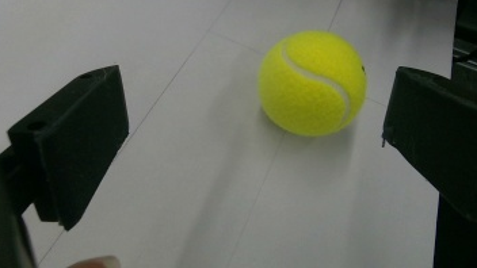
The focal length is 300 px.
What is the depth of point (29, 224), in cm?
16.4
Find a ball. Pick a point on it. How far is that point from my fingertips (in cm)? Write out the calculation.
Where the fingertips would meet: at (250, 92), depth ~ 10.8 cm
Ball: at (313, 81), depth ~ 15.8 cm
Ahead = object depth - fingertip depth = 15.8 - 10.8 = 5.0 cm
Right of the fingertips ~ 3.6 cm
Down from the fingertips ~ -0.8 cm
Distance = sqrt(ahead**2 + right**2 + down**2) = sqrt(5.0**2 + 3.6**2 + (-0.8)**2) = 6.2 cm
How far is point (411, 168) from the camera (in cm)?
20.2
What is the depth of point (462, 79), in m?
1.13
